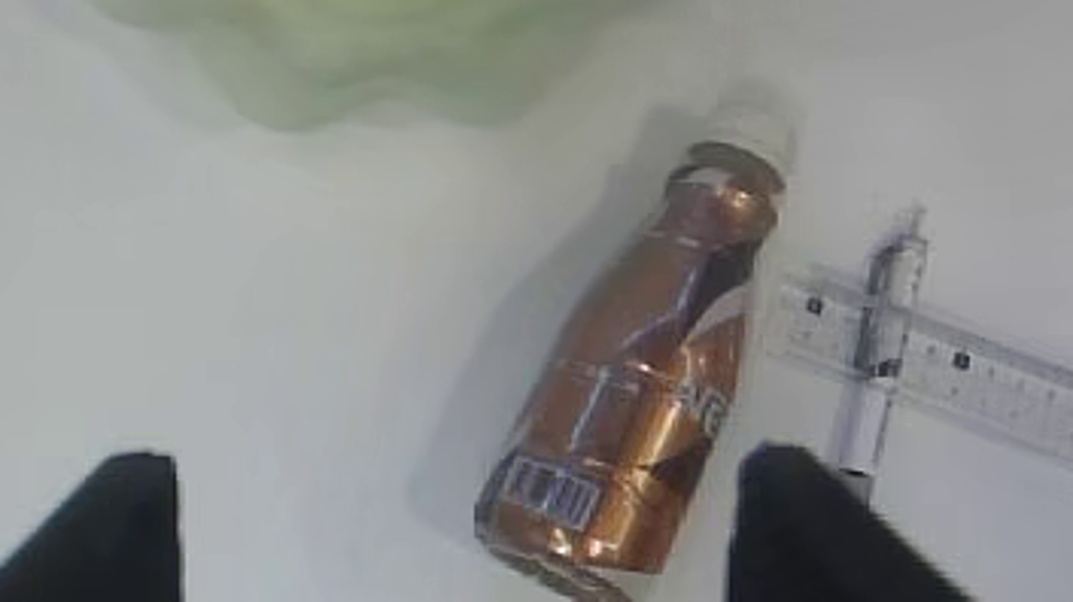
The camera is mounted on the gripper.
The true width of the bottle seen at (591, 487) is 5.2 cm.
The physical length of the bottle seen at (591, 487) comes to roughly 16.8 cm.
